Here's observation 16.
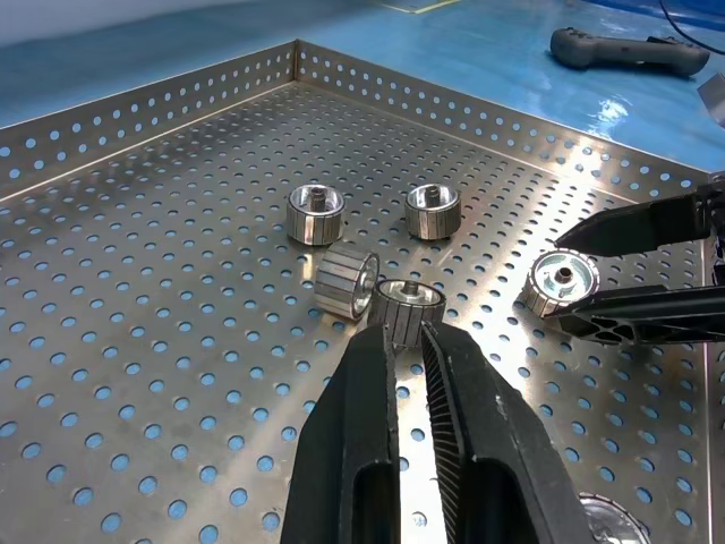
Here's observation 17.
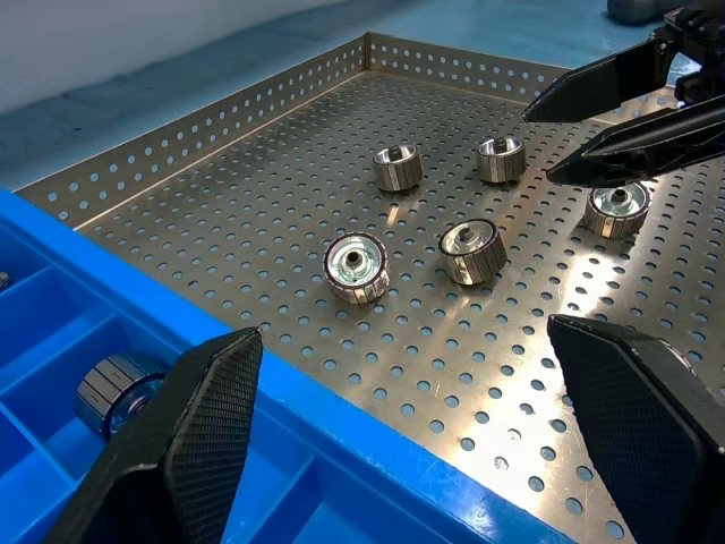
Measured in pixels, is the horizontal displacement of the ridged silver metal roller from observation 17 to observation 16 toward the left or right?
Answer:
left
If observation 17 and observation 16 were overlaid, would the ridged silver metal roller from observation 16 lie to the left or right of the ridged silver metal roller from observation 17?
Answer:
left
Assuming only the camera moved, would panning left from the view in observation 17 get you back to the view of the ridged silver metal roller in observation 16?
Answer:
no
